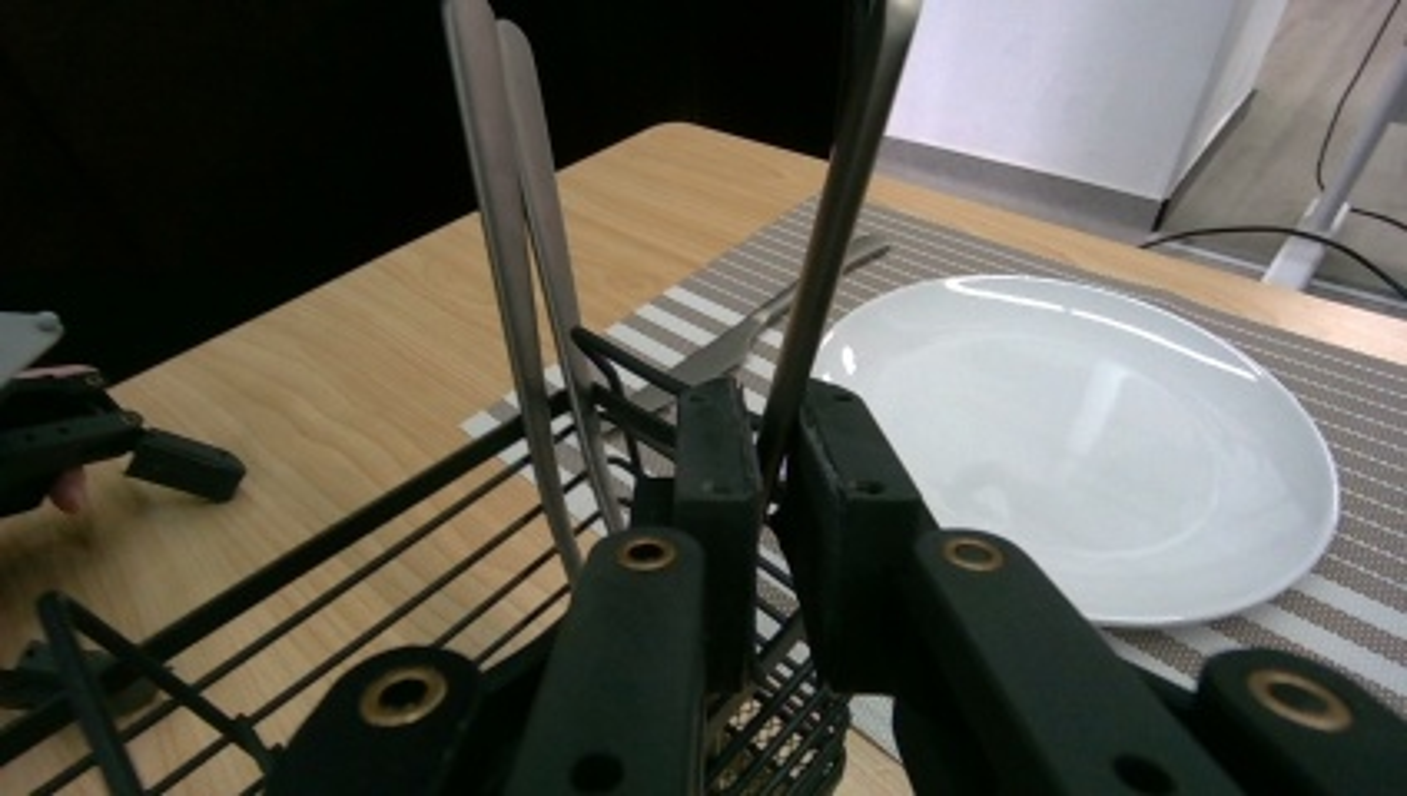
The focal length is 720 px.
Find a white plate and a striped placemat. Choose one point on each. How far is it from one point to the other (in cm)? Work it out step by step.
White plate: pixel (1096, 432), depth ≈ 30.3 cm
Striped placemat: pixel (1362, 389), depth ≈ 31.6 cm
Gap in the image plane ≈ 12.7 cm
Depth gap = 31.6 − 30.3 = 1.3 cm
Distance = √(gap in the image plane² + depth gap²) = √(12.7² + 1.3²) = 12.8 cm
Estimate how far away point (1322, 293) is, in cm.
135.9
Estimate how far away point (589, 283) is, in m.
0.428
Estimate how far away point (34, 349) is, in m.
0.233
